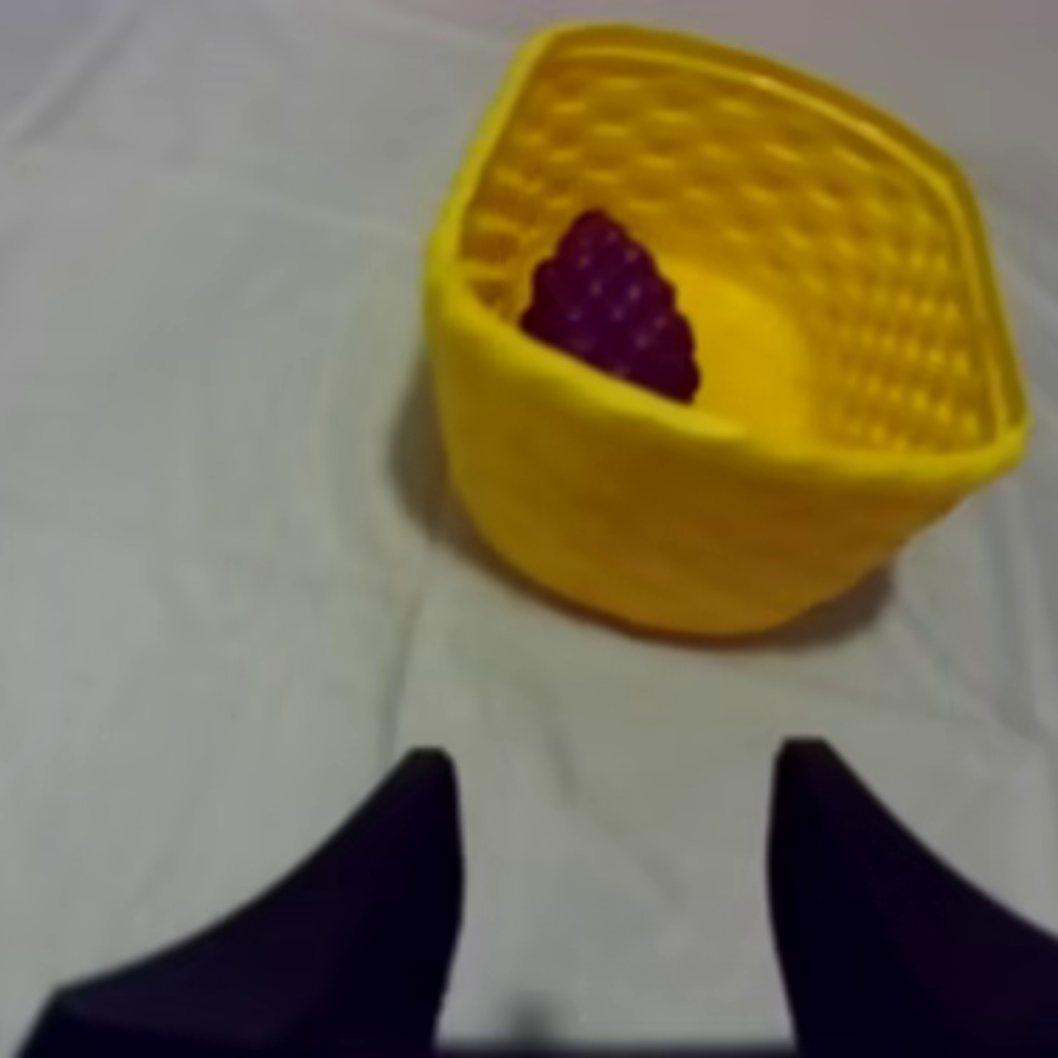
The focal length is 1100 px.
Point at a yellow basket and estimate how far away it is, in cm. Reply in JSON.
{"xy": [699, 516], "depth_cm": 28.7}
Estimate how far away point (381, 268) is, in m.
0.413
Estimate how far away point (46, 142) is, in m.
0.398
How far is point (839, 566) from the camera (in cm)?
31.6
